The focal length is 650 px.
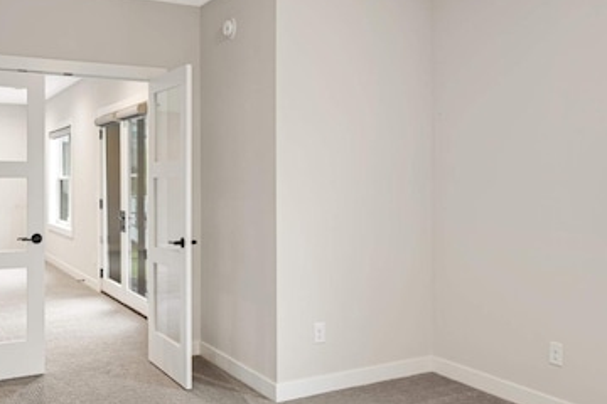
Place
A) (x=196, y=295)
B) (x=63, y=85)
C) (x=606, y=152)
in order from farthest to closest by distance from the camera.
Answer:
(x=63, y=85) → (x=196, y=295) → (x=606, y=152)

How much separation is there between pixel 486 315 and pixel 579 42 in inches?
66.9

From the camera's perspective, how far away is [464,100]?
4212 mm

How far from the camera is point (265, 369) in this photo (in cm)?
400

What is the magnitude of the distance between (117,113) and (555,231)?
180 inches

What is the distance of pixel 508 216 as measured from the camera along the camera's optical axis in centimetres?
394

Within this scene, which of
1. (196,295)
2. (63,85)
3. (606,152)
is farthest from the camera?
(63,85)

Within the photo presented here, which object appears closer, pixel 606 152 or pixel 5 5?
pixel 606 152

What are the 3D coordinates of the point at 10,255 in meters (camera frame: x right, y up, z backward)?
(-1.91, -0.35, -4.18)

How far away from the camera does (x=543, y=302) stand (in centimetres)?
374

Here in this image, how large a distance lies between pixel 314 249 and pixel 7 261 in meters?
2.00

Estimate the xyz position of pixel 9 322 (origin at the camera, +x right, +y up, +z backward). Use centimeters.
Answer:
(-193, -79, -421)

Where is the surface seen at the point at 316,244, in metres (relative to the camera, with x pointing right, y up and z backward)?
(0.07, -0.26, -4.00)

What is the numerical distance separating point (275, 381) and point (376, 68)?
2053 millimetres

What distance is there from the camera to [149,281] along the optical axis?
15.1 feet

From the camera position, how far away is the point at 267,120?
3.91 metres

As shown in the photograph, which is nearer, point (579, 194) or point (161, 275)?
point (579, 194)

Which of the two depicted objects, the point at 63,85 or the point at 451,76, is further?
the point at 63,85

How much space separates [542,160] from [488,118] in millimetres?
478

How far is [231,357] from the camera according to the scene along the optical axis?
4392mm

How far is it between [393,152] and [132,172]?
3.38 metres

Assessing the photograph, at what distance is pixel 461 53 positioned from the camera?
4222 mm

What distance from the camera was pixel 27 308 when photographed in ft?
14.0
